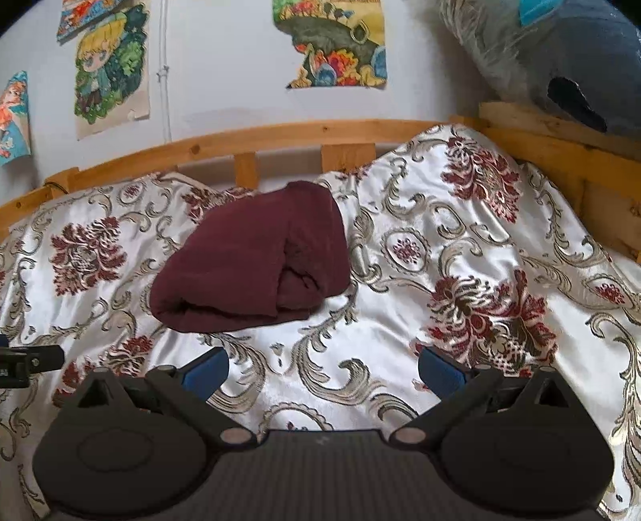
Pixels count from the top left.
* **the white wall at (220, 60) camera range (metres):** 0.53
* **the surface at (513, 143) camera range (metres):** 0.46
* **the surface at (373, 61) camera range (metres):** 0.56
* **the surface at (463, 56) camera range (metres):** 0.54
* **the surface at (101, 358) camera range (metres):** 0.26
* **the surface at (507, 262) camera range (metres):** 0.28
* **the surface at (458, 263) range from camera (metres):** 0.32
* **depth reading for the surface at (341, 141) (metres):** 0.58
